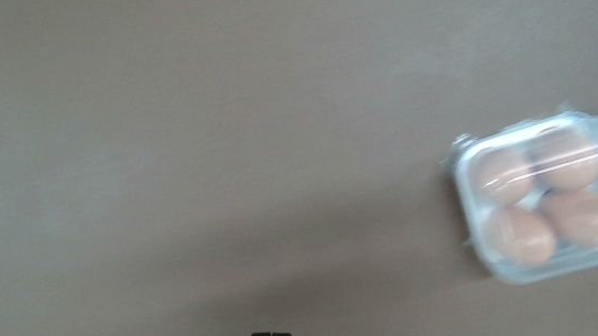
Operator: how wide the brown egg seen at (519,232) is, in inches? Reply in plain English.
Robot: From the image, the width of the brown egg seen at (519,232) is estimated at 2.2 in.
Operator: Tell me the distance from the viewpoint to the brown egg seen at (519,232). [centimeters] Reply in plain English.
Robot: The distance from the camera to the brown egg seen at (519,232) is 31.7 cm.
